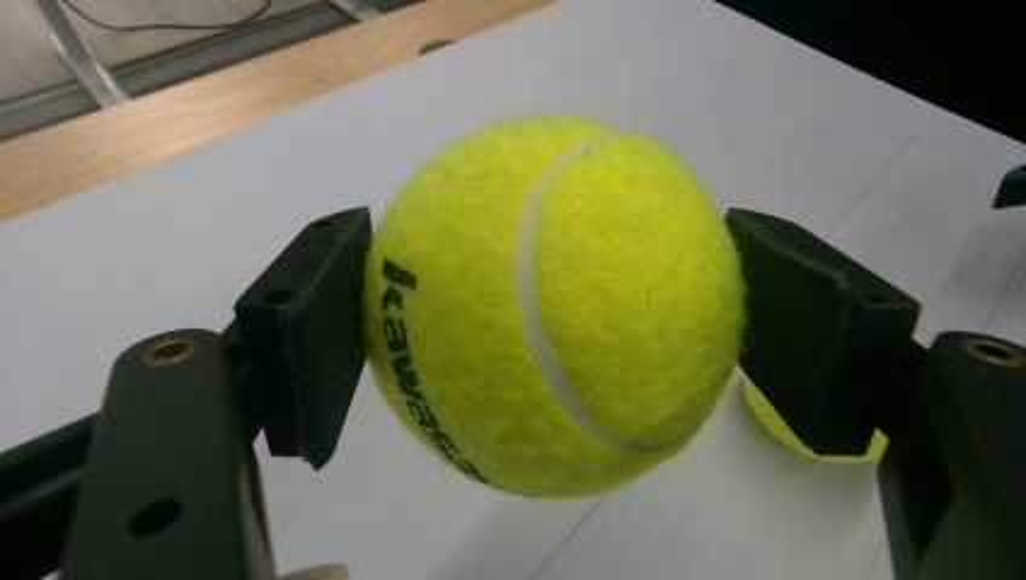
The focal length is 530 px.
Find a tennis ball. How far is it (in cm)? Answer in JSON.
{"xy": [557, 291], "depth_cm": 7.5}
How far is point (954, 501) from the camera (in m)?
0.058
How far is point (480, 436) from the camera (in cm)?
8.3
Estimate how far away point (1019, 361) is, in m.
0.069
